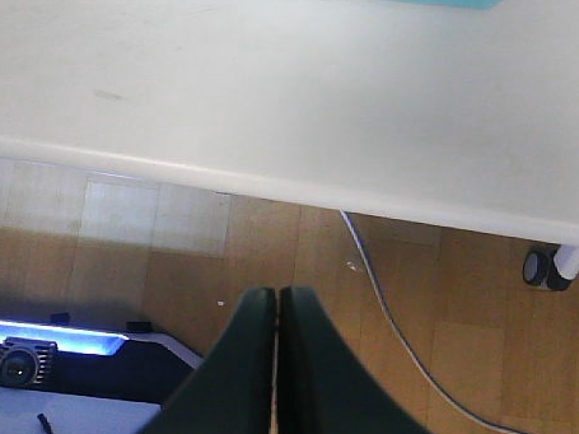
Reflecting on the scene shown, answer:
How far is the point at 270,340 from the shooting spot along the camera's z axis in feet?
0.31

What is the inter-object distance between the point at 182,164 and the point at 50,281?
2.703 feet

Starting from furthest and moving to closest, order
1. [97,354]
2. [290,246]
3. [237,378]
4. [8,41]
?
1. [290,246]
2. [97,354]
3. [8,41]
4. [237,378]

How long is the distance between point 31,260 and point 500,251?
0.83 m

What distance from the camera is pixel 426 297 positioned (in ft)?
3.75

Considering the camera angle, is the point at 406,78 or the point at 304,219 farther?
the point at 304,219

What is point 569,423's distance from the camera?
1174 mm

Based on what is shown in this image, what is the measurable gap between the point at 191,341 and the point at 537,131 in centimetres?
83.5

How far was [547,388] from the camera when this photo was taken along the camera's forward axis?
1.17 metres

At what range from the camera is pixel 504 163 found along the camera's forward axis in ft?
1.09

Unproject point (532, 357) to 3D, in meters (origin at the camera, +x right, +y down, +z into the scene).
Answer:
(0.439, 0.252, 1.169)

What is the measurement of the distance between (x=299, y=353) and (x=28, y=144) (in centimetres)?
26.2

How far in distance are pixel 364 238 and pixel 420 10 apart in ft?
2.68

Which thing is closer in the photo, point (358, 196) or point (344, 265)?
point (358, 196)

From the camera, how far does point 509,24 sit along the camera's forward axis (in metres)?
0.34

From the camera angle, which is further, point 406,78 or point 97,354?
point 97,354

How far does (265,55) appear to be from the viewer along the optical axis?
324mm

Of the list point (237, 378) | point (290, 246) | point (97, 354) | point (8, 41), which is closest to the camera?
point (237, 378)

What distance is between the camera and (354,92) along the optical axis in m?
0.33

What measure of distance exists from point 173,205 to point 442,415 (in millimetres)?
599

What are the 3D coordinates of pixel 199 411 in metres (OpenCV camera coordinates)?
(-0.011, 0.023, 0.074)

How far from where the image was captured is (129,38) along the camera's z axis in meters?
0.32

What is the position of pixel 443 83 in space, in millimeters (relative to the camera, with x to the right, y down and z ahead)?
(82, -71, 332)
